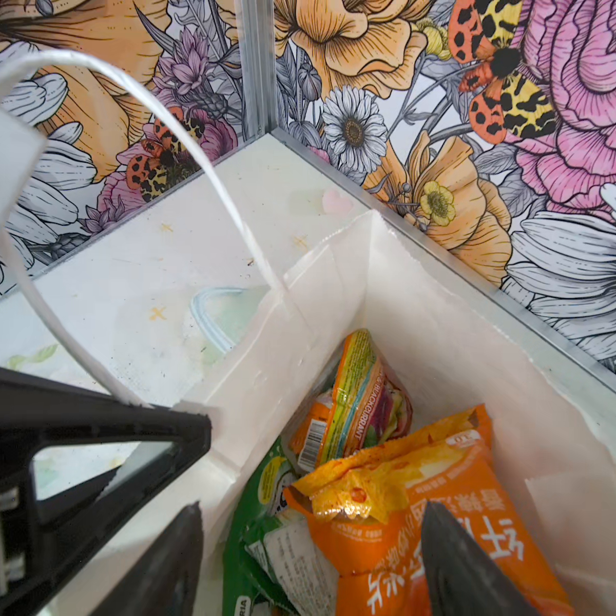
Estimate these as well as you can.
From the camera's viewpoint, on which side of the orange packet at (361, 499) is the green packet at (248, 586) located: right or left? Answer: left
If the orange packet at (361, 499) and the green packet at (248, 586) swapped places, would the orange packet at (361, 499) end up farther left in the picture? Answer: yes
